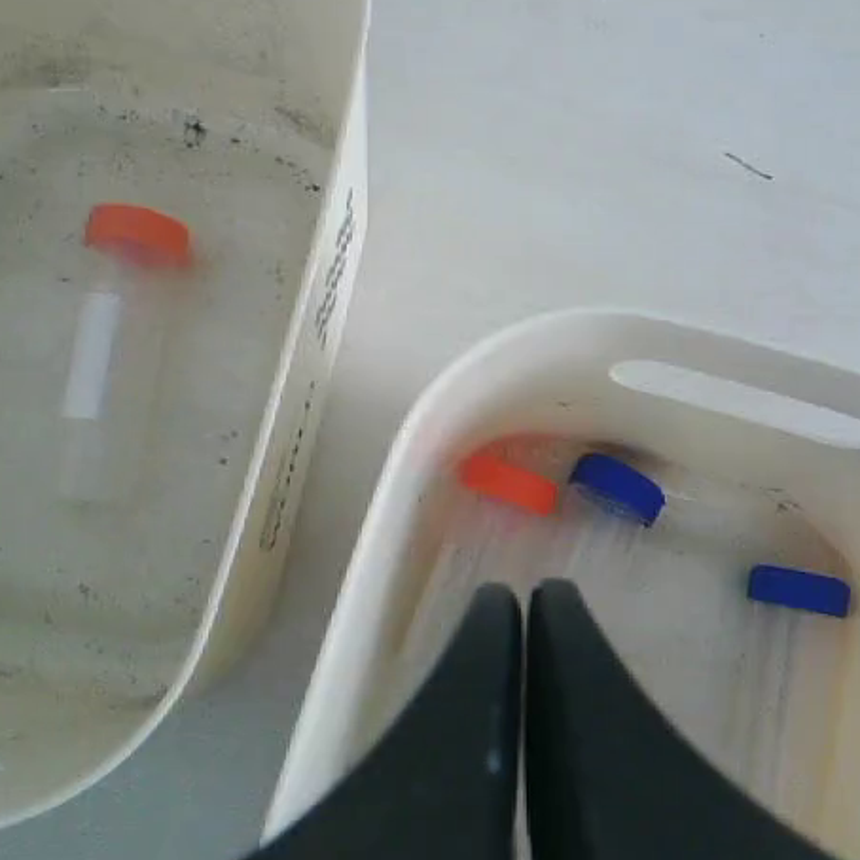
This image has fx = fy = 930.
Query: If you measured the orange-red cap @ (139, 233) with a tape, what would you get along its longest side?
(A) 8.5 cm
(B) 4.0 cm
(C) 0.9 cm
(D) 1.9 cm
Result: B
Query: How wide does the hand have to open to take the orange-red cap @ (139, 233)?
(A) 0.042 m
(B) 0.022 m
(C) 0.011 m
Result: B
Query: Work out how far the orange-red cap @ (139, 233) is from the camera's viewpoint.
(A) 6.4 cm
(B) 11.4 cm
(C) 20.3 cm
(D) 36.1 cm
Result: D
